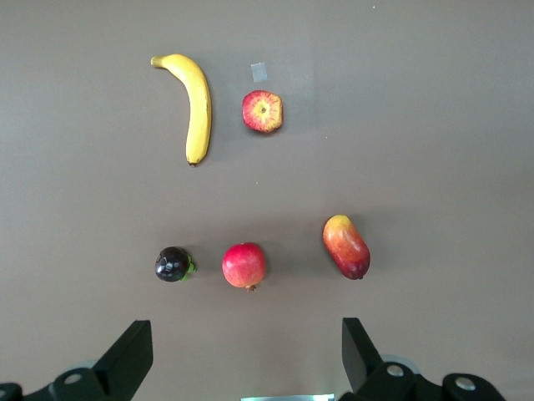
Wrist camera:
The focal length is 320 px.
In the camera's view, should the gripper head right or left to get from the banana at <180, 66> to the apple at <262, 104>? -> right
In standard image pixel coordinates, would the check x(the apple at <262, 104>) > x(the banana at <180, 66>) pass? -> yes
